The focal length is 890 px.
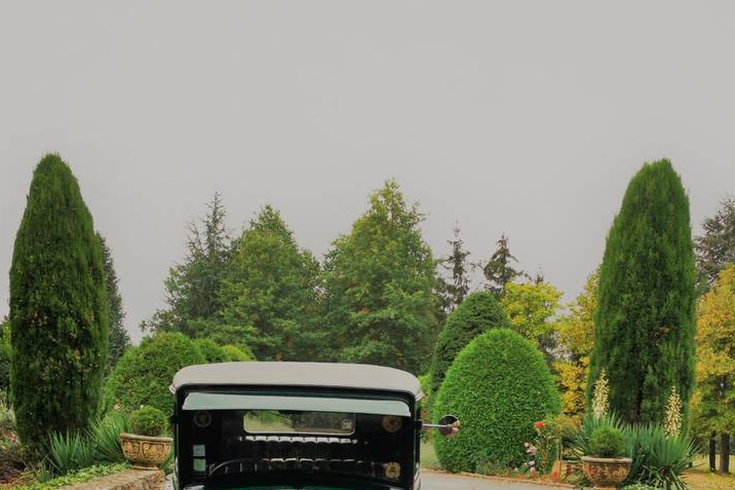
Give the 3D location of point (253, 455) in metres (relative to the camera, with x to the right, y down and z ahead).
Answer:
(-0.81, 1.49, 6.27)

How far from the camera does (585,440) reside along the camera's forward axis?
545 inches

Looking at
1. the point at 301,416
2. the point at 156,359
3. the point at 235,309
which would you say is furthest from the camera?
the point at 235,309

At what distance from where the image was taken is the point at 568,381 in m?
34.5

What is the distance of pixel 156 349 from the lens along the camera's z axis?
689 inches

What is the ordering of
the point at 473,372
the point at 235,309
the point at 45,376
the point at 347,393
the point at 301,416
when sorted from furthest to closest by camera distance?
the point at 235,309, the point at 473,372, the point at 45,376, the point at 301,416, the point at 347,393

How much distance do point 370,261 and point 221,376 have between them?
40308 millimetres

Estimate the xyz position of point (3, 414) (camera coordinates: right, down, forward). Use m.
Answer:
(-6.16, 2.88, 15.31)

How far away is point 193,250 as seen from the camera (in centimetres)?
5542

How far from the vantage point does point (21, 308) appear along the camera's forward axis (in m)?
13.2

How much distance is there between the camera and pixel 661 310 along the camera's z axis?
54.3ft

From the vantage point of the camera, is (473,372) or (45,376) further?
(473,372)

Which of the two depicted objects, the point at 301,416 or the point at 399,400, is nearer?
the point at 399,400

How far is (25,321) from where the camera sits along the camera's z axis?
13165 mm

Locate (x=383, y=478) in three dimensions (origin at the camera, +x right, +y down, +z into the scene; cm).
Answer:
(10, 151, 571)

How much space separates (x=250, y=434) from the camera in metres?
6.57

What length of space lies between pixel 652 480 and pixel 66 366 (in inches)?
348

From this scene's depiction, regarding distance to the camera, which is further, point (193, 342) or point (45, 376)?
point (193, 342)

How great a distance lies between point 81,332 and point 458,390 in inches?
395

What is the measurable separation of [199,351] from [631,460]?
350 inches

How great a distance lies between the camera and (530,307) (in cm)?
4017

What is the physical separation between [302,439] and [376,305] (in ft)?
131

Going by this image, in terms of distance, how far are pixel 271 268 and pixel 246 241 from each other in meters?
2.24
